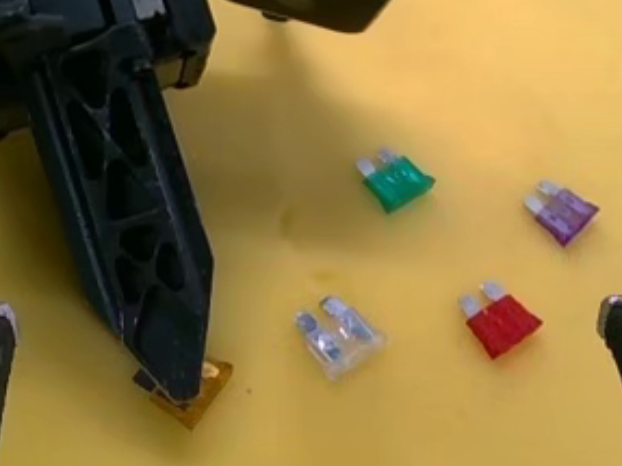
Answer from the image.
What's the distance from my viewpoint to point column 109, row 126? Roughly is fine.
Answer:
Roughly 7 inches
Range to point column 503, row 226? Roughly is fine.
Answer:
Roughly 10 inches
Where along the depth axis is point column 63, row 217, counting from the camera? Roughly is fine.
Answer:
Roughly 7 inches
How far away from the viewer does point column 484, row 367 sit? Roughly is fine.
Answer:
Roughly 9 inches
